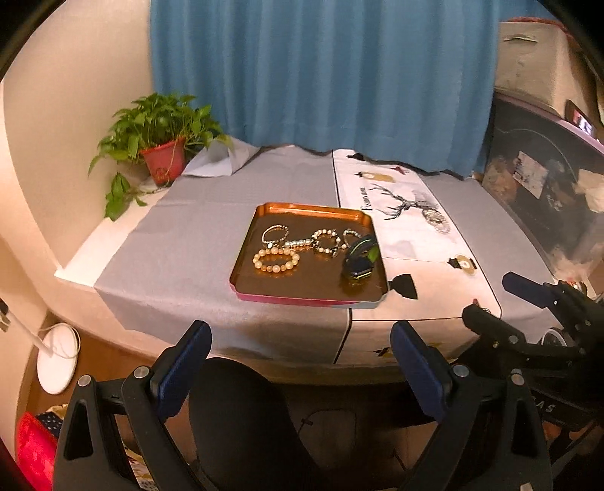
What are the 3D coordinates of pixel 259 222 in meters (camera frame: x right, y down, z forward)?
(-0.089, -0.073, 0.489)

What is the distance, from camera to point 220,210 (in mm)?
524

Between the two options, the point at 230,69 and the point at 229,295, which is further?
the point at 230,69

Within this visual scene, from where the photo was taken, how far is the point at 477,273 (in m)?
0.392

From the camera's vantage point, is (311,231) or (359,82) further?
(359,82)

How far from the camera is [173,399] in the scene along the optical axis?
66 millimetres

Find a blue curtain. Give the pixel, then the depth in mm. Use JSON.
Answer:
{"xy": [321, 76], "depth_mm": 576}

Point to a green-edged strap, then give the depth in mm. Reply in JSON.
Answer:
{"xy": [359, 261], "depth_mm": 383}

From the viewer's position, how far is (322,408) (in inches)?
25.43

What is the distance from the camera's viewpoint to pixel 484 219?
0.556 metres

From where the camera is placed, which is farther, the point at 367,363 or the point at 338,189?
the point at 338,189

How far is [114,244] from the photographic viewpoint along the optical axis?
432 millimetres

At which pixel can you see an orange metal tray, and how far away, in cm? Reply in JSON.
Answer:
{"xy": [302, 291], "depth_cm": 36.2}

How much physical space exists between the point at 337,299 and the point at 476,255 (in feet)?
1.212

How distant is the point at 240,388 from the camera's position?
0.832ft

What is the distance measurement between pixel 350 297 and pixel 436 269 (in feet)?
0.641

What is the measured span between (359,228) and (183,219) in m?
0.403

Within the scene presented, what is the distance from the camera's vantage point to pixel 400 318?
0.325 m

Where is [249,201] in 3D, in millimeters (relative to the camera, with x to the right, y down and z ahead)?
(-125, -135, 552)

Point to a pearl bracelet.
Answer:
[276,261]

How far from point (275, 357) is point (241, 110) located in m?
0.771

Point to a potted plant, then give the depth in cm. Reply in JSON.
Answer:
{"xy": [162, 151], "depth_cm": 53.4}
